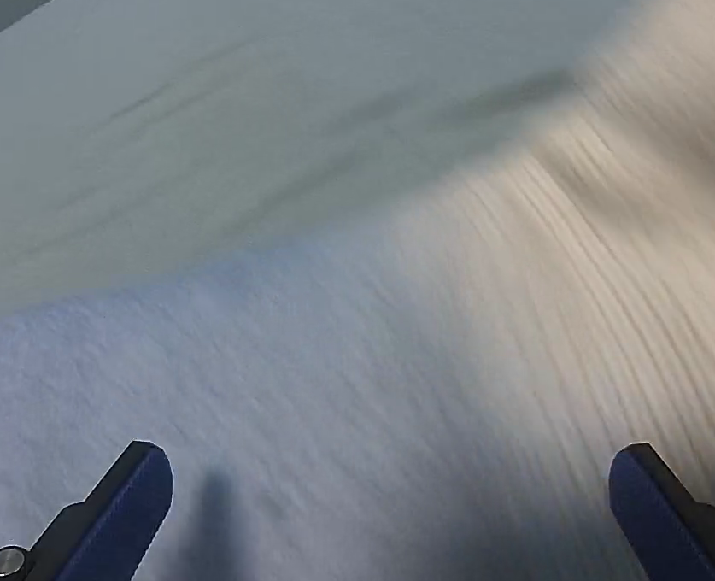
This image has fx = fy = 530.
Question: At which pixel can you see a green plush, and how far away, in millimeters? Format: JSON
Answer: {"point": null, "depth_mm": null}

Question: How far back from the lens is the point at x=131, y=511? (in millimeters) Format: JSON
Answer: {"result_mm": 94}

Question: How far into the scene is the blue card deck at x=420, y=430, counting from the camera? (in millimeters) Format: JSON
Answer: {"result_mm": null}

